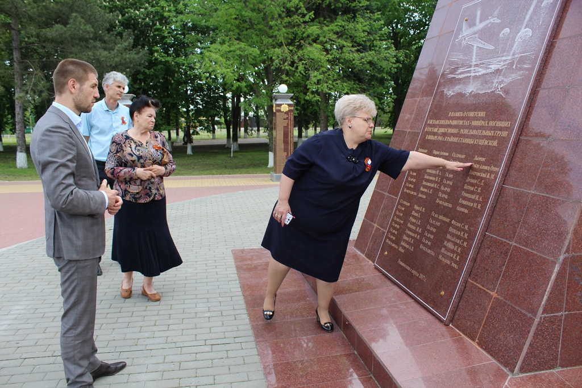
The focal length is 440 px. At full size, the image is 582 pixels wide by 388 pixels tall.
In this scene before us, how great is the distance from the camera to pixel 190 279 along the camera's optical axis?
14.9 feet

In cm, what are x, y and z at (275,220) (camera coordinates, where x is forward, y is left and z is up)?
(318, 11, -19)

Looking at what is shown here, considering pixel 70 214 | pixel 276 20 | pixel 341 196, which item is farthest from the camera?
pixel 276 20

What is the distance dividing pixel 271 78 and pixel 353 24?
415 centimetres

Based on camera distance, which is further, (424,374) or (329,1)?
(329,1)

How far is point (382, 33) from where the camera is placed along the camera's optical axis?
20.5 metres

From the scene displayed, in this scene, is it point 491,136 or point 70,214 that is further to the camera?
point 491,136

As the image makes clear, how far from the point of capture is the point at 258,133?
5200cm

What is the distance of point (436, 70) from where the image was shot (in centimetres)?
400

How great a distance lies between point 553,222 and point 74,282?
270 cm

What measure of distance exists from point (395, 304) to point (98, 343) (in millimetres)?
2201

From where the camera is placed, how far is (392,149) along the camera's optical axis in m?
3.04

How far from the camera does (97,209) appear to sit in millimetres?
2350

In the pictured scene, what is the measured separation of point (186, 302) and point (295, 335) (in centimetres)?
120

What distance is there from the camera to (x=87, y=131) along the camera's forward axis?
4.47m

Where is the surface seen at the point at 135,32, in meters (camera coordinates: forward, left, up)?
(23.48, 8.37, 8.69)

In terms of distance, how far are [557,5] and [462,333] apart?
222 centimetres

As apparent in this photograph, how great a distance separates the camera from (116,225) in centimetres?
373

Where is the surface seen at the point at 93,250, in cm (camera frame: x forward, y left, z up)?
(245, 111, -32)

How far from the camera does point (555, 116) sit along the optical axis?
2.65 meters

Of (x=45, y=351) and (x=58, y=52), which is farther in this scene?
(x=58, y=52)

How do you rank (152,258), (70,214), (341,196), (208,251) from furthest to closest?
(208,251), (152,258), (341,196), (70,214)

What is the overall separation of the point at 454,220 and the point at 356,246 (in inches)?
64.3
